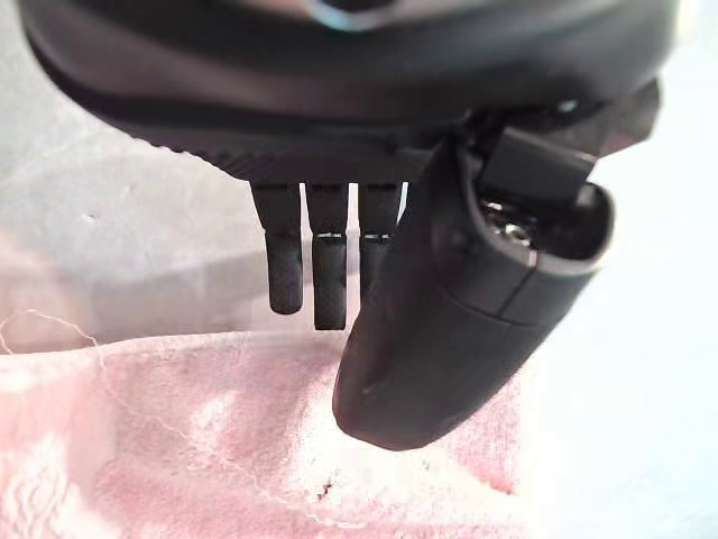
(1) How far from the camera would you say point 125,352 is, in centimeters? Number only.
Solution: 16.3
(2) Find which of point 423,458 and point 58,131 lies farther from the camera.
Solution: point 58,131
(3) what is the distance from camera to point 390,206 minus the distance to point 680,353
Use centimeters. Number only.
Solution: -7.7
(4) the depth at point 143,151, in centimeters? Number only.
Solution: 19.4
